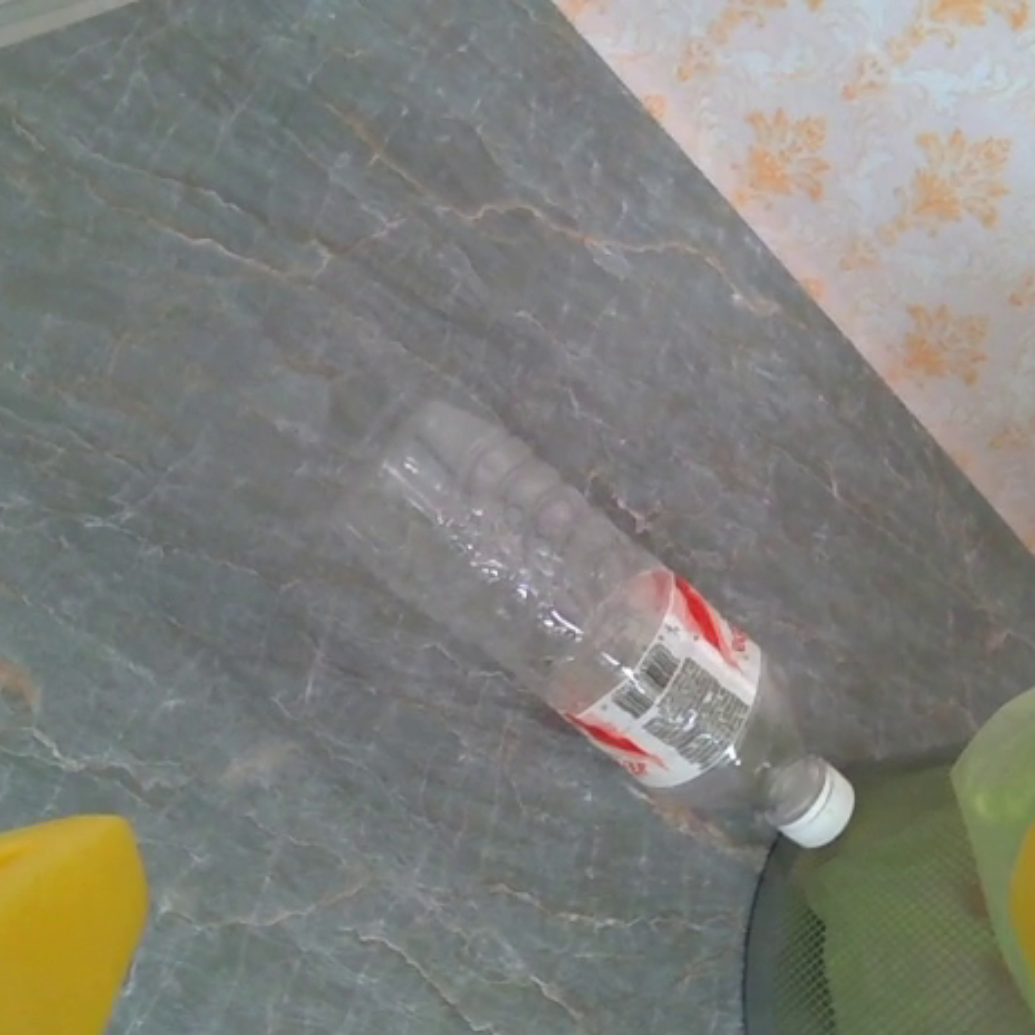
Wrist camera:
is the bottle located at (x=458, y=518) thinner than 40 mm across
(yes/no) No.
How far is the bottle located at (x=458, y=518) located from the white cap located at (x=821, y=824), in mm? 184
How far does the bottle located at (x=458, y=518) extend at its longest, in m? 0.224
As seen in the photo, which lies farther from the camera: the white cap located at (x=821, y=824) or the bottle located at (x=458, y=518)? white cap
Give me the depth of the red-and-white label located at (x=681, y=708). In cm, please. 29.7
